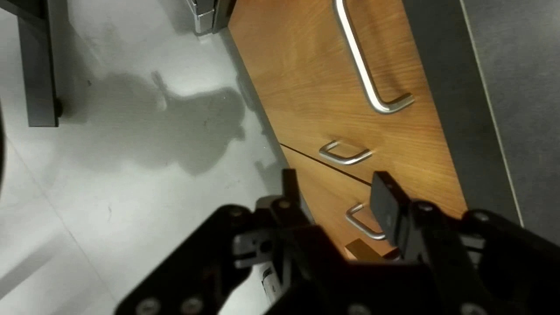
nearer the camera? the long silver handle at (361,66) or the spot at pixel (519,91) spot at pixel (519,91)
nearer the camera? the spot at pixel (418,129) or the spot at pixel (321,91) spot at pixel (418,129)
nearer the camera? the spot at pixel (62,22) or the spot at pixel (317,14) spot at pixel (317,14)
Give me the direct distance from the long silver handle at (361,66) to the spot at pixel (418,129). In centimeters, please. 8.8
